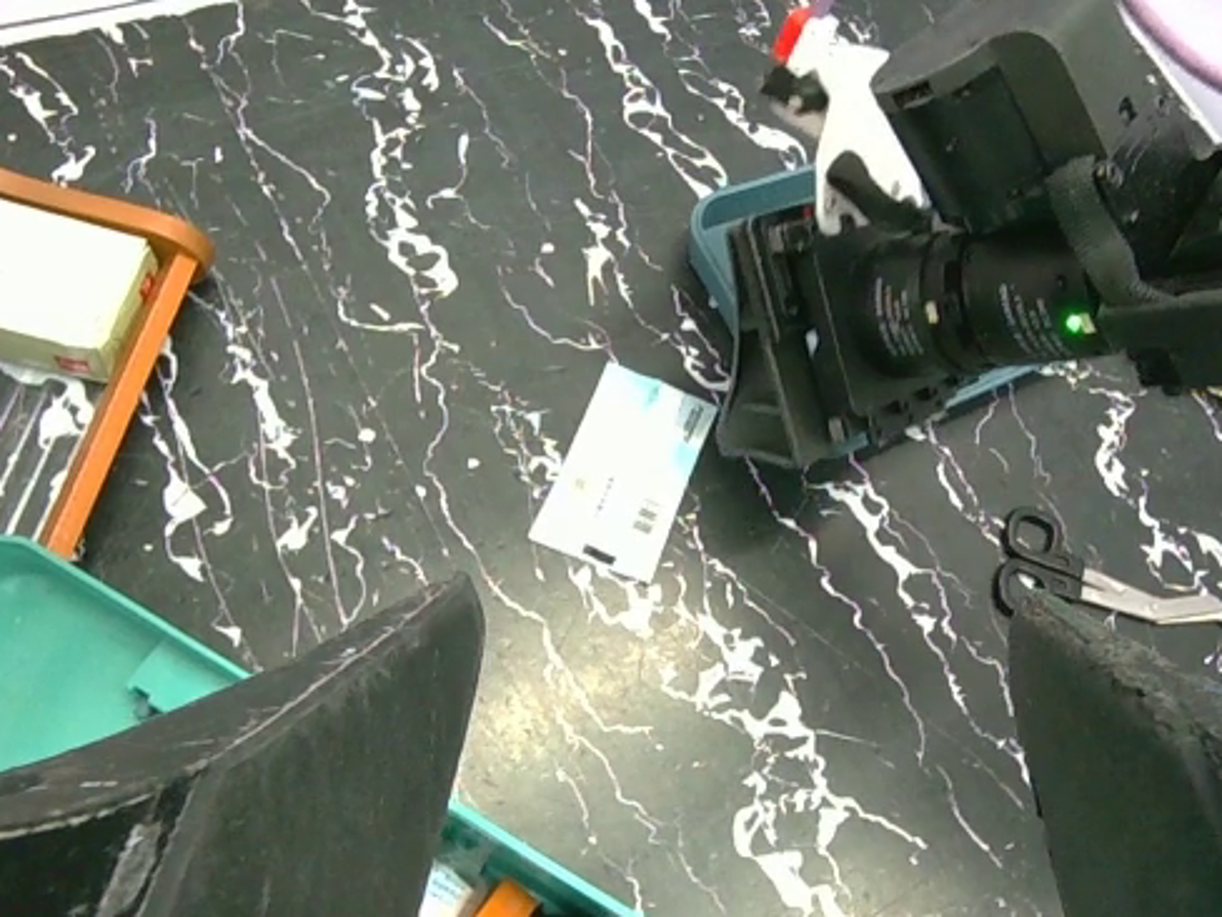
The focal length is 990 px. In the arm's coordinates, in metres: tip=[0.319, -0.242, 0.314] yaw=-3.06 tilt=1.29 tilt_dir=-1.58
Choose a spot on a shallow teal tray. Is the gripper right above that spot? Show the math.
Shallow teal tray: at (71, 662)
Spot straight below the gripper: (538, 794)
Error right in the picture ~ -0.160 m
Error up in the picture ~ 0.027 m
Picture right, in the arm's axes = (cos(yaw), sin(yaw)) = (cos(-3.06), sin(-3.06)) = (-0.997, -0.082)
Picture up, in the arm's axes = (-sin(yaw), cos(yaw)) = (0.082, -0.997)
Move = error right * picture right + error up * picture up = -0.160 * (-0.997, -0.082) + 0.027 * (0.082, -0.997) = (0.162, -0.014) m
Goal = tip + move = (0.319, -0.242) + (0.162, -0.014) = (0.481, -0.256) m
Distance to move = sqrt(0.162**2 + (-0.014)**2) = 0.163 m
Lined up (within 0.02 m)? 0.163 >= 0.02, so no
